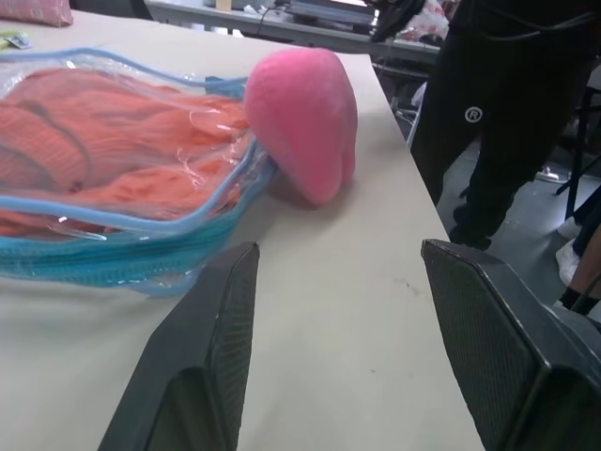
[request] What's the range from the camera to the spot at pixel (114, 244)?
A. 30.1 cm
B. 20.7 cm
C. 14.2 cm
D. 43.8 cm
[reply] C. 14.2 cm
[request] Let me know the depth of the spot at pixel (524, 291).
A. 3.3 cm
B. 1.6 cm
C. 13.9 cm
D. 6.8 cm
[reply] D. 6.8 cm
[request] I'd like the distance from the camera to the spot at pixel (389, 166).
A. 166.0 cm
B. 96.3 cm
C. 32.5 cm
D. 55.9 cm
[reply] C. 32.5 cm
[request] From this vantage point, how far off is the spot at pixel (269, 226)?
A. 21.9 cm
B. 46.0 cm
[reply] A. 21.9 cm
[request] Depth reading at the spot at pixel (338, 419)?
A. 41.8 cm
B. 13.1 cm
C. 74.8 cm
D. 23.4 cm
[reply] B. 13.1 cm
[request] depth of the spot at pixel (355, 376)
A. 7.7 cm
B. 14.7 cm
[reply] B. 14.7 cm
